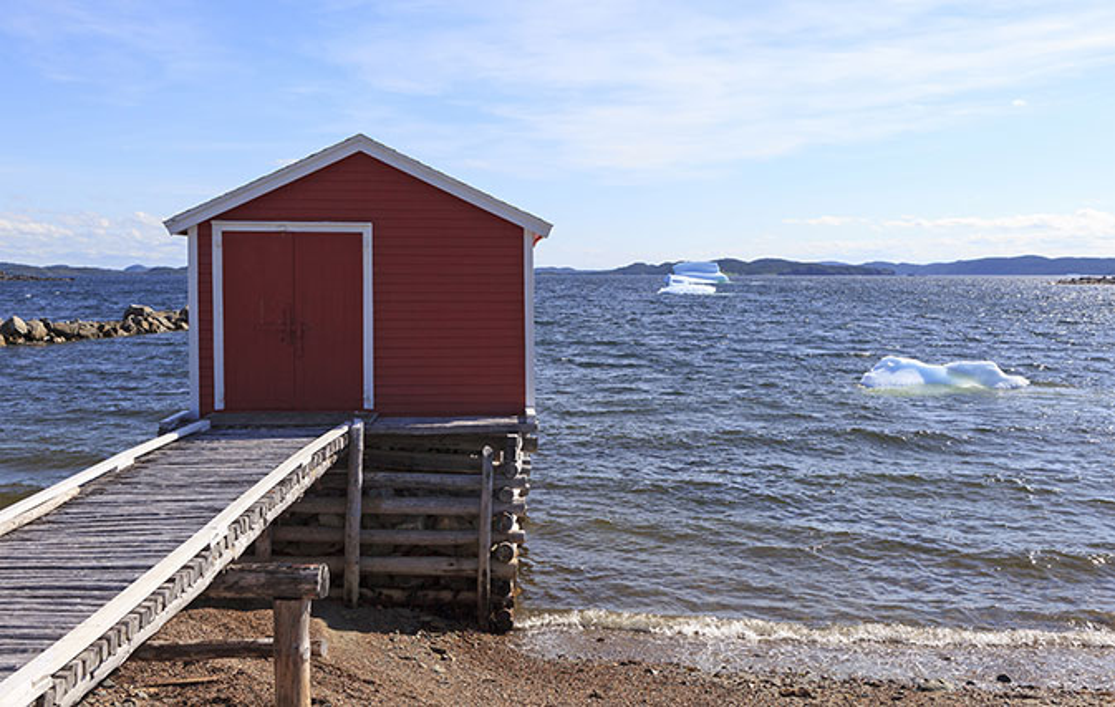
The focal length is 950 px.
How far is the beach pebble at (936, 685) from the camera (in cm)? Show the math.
Edges: (918, 686), (950, 686)
Physical size ≈ 34.2 cm
Apparent size = 950 − 918 = 32 px
Distance = focal length × physical size / apparent size = 950 × 34.2 / 32 = 1015.3 cm
